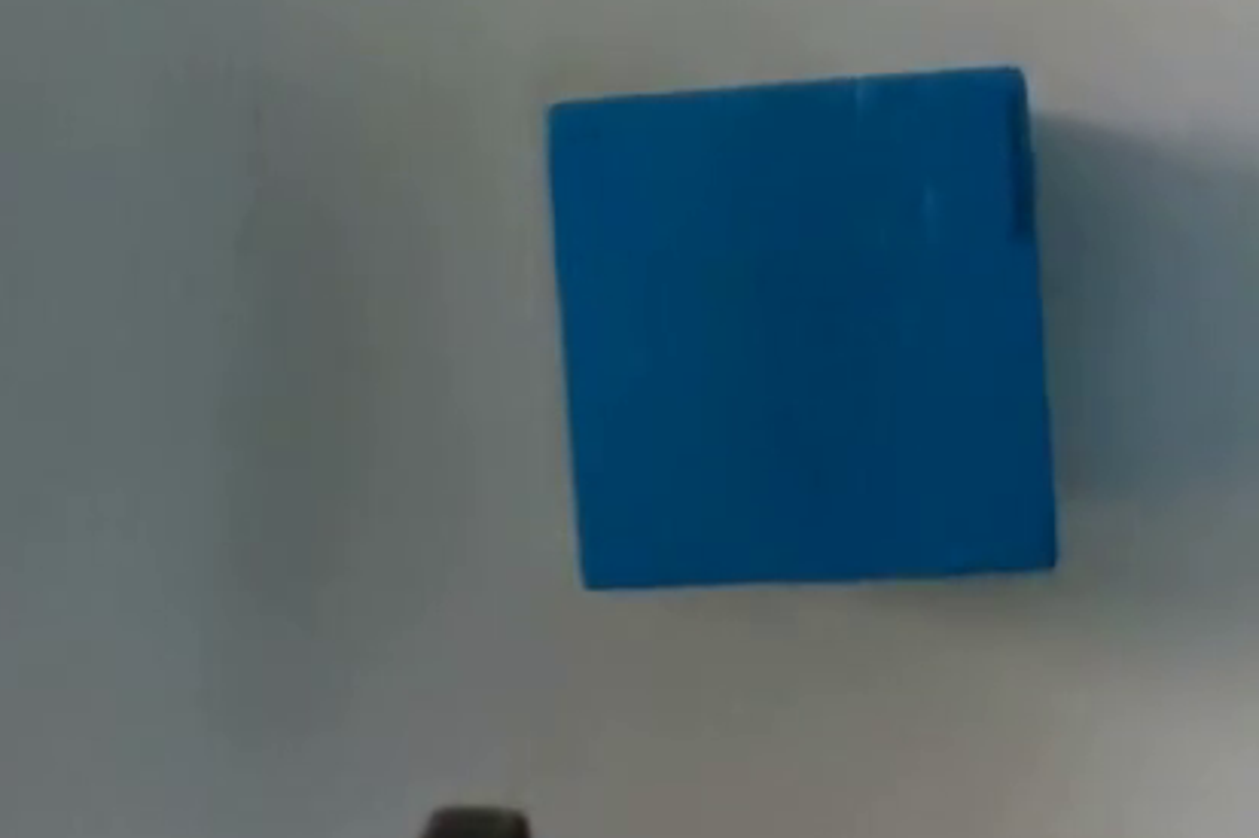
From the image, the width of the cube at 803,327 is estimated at 5 centimeters.
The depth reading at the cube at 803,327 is 19 centimeters.
